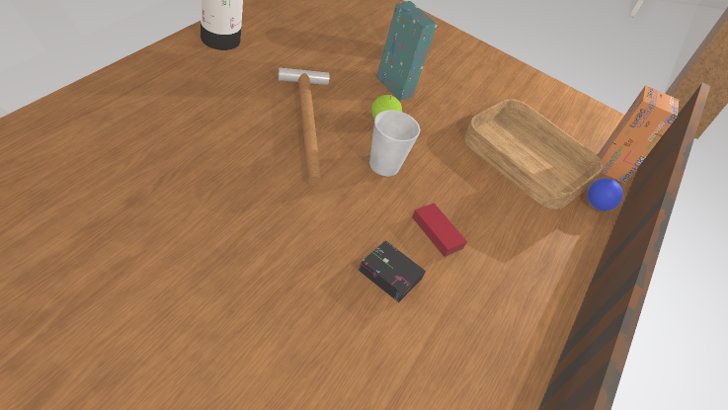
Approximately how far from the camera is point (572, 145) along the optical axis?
1.309 metres

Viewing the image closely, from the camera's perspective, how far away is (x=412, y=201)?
1.128 m

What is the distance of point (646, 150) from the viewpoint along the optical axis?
4.065 feet

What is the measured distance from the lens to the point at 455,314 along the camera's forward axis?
0.968 metres

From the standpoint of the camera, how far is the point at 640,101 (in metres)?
1.193

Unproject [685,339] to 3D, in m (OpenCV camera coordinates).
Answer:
(1.198, 0.501, 2.144)

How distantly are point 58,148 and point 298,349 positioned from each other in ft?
1.839

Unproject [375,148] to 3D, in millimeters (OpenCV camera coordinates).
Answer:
(23, -107, 1118)

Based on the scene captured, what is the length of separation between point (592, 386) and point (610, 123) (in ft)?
2.877

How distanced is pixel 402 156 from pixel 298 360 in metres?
0.449

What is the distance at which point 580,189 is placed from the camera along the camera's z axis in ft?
3.951

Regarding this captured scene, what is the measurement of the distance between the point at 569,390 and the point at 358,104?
0.732 metres

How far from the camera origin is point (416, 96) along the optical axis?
136.3 cm

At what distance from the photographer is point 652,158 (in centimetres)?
142.0

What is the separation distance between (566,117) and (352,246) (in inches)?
28.75

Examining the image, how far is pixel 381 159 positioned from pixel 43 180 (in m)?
0.585

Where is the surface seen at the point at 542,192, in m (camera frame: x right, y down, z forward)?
(0.365, -0.026, 1.183)

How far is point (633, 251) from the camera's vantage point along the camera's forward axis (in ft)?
3.360
